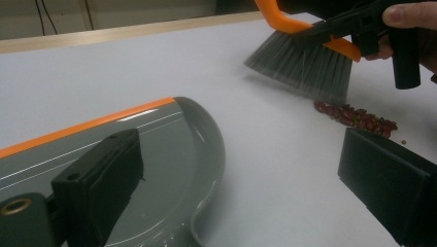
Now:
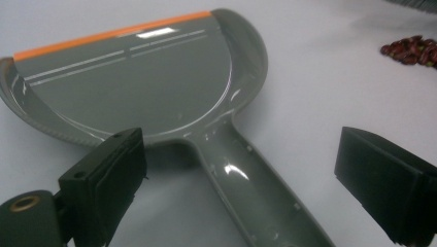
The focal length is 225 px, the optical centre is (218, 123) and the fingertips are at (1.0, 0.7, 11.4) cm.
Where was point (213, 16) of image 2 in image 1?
[176, 102]
